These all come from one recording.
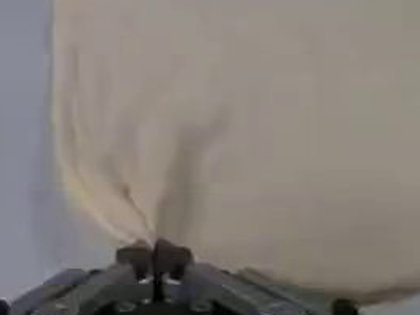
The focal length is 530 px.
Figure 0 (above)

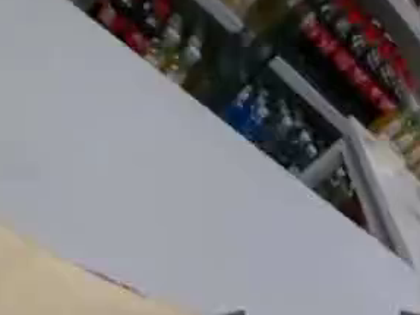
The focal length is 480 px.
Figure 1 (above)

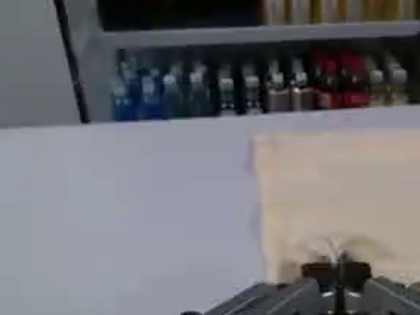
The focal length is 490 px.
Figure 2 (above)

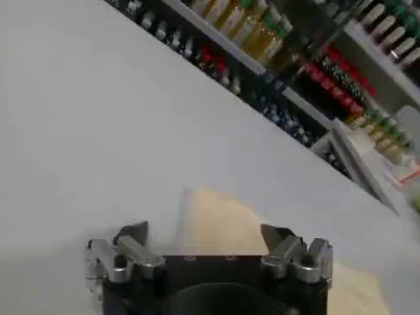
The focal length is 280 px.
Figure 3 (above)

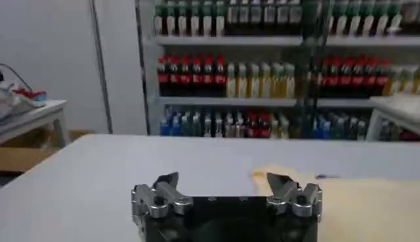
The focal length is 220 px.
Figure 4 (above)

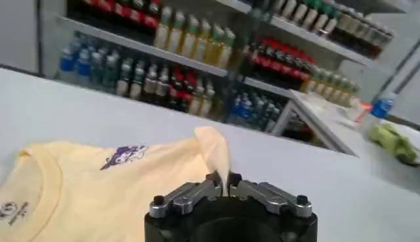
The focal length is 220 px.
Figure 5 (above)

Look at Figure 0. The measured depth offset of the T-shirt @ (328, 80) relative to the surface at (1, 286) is 6.8 inches.
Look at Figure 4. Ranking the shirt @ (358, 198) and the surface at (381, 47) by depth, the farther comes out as the surface at (381, 47).
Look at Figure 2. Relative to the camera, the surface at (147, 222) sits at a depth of 17.1 inches.
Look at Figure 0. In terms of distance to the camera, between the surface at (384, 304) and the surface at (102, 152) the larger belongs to the surface at (102, 152).
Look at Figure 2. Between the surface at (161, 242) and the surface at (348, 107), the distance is 42.9 inches.
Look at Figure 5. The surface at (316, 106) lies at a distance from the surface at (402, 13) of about 37.9 inches.
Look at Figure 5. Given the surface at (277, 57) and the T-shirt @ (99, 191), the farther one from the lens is the surface at (277, 57).
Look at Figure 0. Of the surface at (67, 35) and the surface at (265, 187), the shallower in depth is the surface at (265, 187).
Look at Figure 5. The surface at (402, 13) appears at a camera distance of 54.4 inches.
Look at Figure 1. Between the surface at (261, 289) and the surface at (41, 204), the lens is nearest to the surface at (41, 204).
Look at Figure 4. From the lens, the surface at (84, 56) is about 76.0 inches away.
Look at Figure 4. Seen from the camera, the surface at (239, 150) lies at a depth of 22.3 inches.
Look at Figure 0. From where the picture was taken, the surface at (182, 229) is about 11.0 inches away.
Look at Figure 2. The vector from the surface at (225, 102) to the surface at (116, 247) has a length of 40.7 inches.
